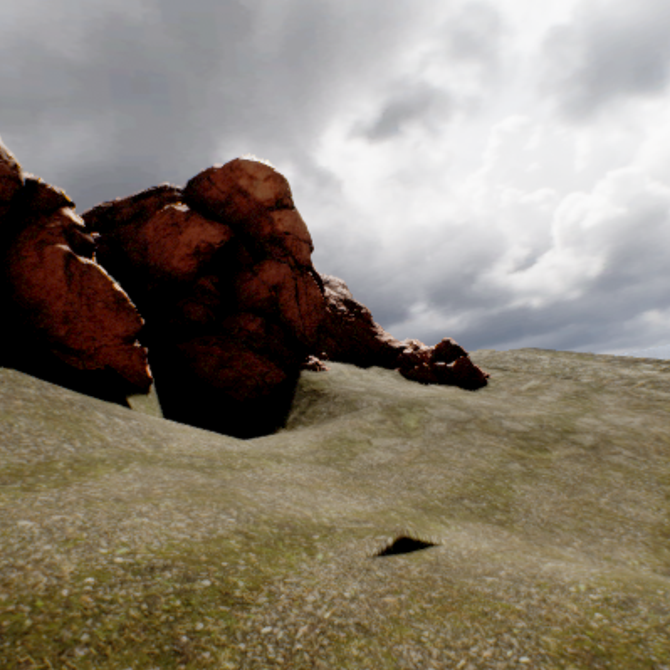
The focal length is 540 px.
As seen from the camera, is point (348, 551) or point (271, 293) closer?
point (348, 551)

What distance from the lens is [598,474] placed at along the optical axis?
464 inches

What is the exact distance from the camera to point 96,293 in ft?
37.5

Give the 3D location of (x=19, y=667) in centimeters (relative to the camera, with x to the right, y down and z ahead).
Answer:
(-202, 213, 350)

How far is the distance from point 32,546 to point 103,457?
3.07 metres

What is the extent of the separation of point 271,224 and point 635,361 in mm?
50956

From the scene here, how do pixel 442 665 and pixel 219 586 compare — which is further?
pixel 219 586

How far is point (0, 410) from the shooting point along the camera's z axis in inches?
315

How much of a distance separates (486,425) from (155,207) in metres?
14.0

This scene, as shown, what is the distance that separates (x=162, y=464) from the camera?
7.91 meters

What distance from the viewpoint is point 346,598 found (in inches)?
183

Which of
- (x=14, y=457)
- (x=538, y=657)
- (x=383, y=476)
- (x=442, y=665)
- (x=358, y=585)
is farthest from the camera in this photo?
(x=383, y=476)

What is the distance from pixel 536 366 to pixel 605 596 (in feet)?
132

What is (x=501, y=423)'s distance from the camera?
46.6ft

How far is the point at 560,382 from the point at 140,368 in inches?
592

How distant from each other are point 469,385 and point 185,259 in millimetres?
10826

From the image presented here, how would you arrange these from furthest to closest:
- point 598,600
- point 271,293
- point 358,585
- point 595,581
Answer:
point 271,293, point 595,581, point 598,600, point 358,585

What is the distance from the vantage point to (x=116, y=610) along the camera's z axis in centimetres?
406

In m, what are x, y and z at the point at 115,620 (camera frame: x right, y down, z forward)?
(-1.60, 2.08, 3.97)

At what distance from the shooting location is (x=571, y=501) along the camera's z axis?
10.2 meters

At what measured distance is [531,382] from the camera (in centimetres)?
1980

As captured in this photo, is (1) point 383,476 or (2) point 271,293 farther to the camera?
(2) point 271,293

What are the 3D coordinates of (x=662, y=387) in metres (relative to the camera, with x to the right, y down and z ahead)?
(21.31, 3.40, 34.41)
